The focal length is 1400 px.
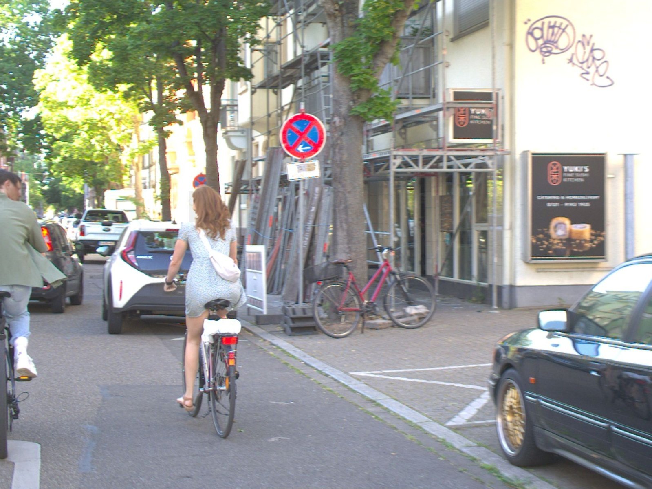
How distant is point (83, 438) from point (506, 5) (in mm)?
11706

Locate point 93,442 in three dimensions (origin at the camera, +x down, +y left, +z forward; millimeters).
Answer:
(1329, 1570, 9420)

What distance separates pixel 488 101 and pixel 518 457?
40.3 feet

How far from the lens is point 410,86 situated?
22618 millimetres

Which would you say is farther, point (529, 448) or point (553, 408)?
point (529, 448)

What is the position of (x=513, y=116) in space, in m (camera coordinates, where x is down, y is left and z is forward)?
(-1.87, -2.77, 20.61)

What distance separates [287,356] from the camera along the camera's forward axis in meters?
16.1

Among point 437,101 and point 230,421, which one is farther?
point 437,101

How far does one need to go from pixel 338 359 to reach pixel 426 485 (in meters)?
7.16

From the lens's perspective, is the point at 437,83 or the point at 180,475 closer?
the point at 180,475

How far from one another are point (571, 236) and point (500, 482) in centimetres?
1204

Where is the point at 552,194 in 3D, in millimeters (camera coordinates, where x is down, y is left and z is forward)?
(-716, -3255, 20086)

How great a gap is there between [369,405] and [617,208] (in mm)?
9629

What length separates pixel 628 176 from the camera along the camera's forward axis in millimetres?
20532

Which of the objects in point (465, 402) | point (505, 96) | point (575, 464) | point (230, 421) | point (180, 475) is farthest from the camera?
point (505, 96)

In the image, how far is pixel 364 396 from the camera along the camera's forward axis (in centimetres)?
1243

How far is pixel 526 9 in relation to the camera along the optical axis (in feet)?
66.8

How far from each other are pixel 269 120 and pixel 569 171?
71.7 feet

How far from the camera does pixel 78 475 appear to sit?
8.32m

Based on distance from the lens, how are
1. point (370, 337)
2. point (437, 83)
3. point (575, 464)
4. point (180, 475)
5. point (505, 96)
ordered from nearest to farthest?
1. point (575, 464)
2. point (180, 475)
3. point (370, 337)
4. point (505, 96)
5. point (437, 83)

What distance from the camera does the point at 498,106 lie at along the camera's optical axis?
65.6 feet

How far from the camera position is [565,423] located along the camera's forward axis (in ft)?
25.7

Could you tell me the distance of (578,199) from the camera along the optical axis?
20.1 meters
